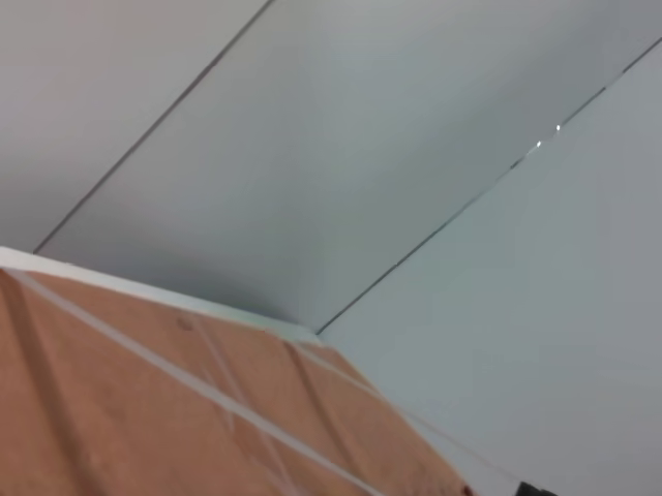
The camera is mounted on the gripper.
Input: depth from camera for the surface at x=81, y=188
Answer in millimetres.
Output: Close to 620 mm.
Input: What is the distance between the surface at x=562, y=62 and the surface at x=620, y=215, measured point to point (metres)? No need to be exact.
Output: Roughly 0.18 m in a straight line.
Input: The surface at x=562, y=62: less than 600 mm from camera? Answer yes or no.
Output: no
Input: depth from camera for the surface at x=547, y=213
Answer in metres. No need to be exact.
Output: Estimated at 0.74 m.
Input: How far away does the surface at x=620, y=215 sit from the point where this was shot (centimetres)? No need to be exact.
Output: 70 cm or so.
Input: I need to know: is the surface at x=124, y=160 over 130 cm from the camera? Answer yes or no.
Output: no
